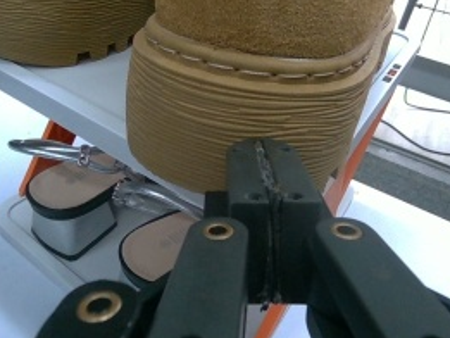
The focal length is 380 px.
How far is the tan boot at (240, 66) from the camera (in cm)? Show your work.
True size: about 8.3 cm
Opposite edges: (131, 66), (378, 66)
Apparent size = 378 - 131 = 247 px
Depth = focal length * true size / apparent size = 380 * 8.3 / 247 = 12.8 cm
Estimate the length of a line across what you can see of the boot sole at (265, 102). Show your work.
True size: about 8.1 cm
Opposite edges: (126, 103), (362, 102)
Apparent size = sqrt((362 - 126)^2 + (103 - 102)^2) = 236 px
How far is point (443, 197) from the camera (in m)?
1.425
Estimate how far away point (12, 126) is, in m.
0.420
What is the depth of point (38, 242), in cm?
29.3
